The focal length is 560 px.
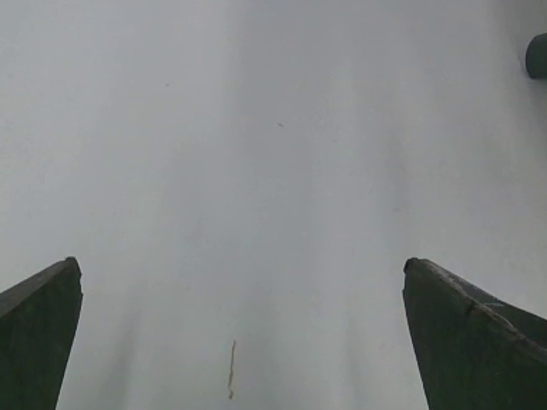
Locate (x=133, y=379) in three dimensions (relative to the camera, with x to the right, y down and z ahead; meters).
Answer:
(-0.057, 0.071, 0.223)

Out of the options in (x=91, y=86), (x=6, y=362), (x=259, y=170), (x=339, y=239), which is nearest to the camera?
(x=6, y=362)

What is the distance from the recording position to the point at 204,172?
0.961 feet

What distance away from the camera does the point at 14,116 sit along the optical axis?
1.064 feet

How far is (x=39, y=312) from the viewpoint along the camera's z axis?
0.392 feet

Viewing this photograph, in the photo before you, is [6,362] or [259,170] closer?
[6,362]

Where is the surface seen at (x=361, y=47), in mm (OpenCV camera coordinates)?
(56, -101, 363)

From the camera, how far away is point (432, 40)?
36.7 cm

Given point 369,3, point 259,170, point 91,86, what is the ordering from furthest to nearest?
point 369,3 → point 91,86 → point 259,170

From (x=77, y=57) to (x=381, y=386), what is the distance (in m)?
0.278

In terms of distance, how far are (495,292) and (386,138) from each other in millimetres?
103

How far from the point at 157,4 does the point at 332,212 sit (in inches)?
8.81

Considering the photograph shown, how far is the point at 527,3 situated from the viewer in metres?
0.395

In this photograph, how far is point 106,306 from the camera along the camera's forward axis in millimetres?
244

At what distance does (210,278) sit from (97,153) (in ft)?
0.349

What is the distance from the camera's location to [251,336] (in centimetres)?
23.3

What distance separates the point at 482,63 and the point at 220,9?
180 millimetres

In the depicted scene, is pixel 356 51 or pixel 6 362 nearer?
pixel 6 362

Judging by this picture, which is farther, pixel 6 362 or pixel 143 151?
pixel 143 151

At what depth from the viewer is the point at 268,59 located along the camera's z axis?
1.169 feet

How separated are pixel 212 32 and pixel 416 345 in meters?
0.291

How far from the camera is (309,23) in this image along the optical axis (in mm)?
382

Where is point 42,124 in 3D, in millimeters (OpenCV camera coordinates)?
(-136, -47, 319)
